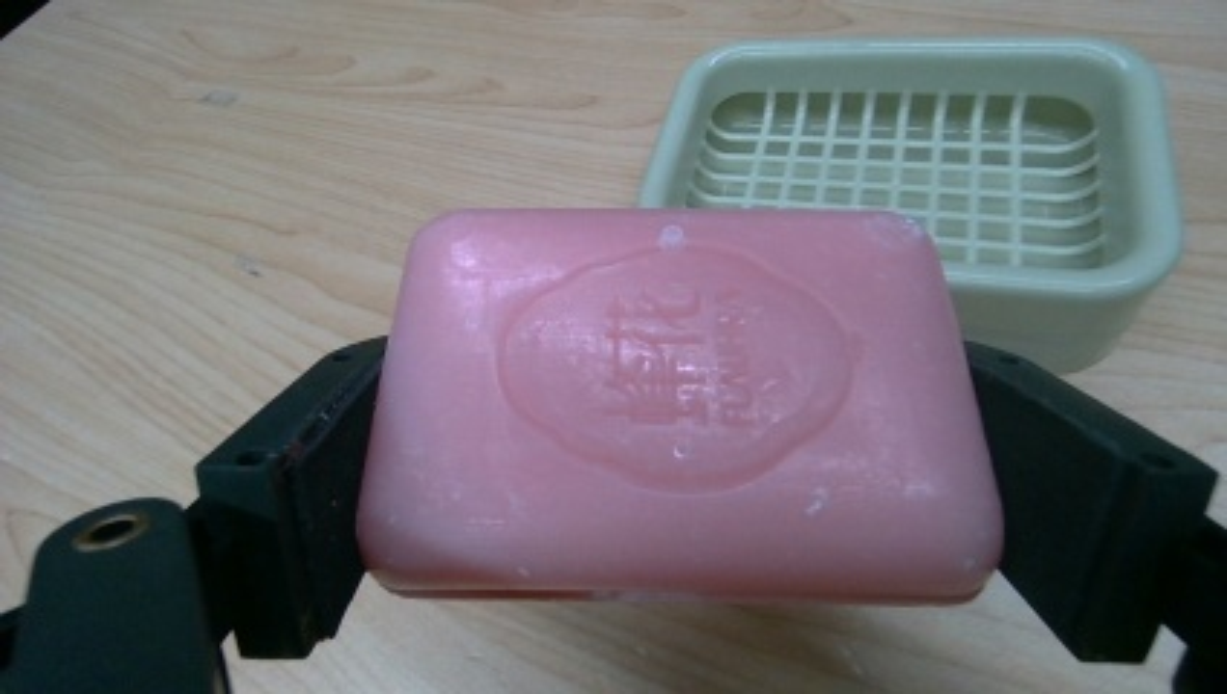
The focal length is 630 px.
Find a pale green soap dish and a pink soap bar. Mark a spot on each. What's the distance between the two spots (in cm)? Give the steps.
Pale green soap dish: at (994, 137), depth ≈ 17.5 cm
Pink soap bar: at (678, 414), depth ≈ 7.2 cm
Difference in the image plane ≈ 12.0 cm
Depth difference = 17.5 - 7.2 = 10.3 cm
Total distance = √(difference in the image plane² + depth difference²) = √(12.0² + 10.3²) = 15.8 cm
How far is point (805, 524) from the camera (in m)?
0.068
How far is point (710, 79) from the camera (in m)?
0.190
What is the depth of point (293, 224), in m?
0.245
